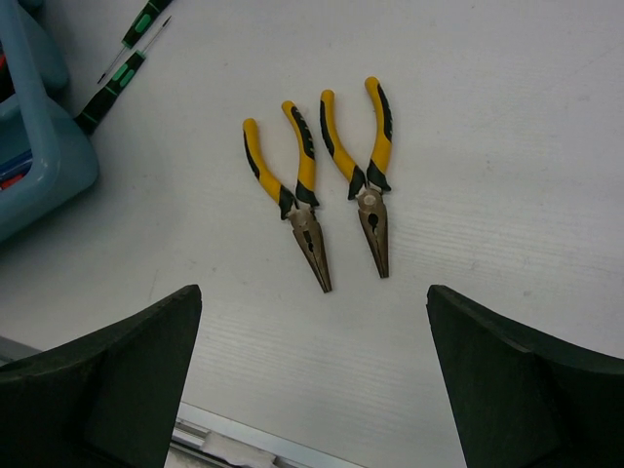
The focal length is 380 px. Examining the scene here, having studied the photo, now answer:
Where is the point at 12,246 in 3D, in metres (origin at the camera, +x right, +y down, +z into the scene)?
(-0.321, 0.010, 0.400)

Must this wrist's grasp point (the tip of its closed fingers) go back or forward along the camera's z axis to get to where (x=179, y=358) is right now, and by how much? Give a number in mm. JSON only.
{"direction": "back", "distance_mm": 22}

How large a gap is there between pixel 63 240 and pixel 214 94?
21.1cm

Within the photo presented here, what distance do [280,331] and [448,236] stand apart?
0.150 meters

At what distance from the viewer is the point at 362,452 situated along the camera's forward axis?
0.912 ft

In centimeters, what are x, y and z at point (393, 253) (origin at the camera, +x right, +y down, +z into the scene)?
(5.9, 1.2, 29.5)

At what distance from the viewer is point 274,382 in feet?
0.995

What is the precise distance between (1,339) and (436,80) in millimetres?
482

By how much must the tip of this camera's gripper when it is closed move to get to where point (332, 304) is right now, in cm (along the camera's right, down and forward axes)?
(1.5, 3.0, 15.2)

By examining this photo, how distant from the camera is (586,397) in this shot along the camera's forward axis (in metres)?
0.062

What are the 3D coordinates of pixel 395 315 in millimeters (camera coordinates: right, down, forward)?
(59, 59, 287)

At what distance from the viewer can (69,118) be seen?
1.207 ft

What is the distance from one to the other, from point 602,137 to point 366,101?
0.175 m

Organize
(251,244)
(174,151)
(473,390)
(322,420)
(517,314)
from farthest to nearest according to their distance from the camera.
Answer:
(174,151)
(251,244)
(322,420)
(517,314)
(473,390)

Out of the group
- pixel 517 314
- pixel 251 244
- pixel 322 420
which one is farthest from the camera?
pixel 251 244

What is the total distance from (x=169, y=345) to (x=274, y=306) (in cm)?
19.7

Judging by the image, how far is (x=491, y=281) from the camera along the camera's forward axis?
27.4cm

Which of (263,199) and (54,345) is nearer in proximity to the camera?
(263,199)

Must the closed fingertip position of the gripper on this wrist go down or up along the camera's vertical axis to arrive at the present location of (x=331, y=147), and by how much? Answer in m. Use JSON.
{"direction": "up", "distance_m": 0.095}

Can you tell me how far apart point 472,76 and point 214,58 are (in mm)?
239

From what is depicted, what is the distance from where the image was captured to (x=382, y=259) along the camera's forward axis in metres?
0.289

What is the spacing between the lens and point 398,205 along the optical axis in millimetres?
300

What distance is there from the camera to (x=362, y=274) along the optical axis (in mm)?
299

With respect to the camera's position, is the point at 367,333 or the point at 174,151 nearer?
the point at 367,333

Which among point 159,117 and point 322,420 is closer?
point 322,420

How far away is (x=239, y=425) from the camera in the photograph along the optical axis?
1.011ft

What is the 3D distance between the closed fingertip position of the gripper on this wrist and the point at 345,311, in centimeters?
15.5
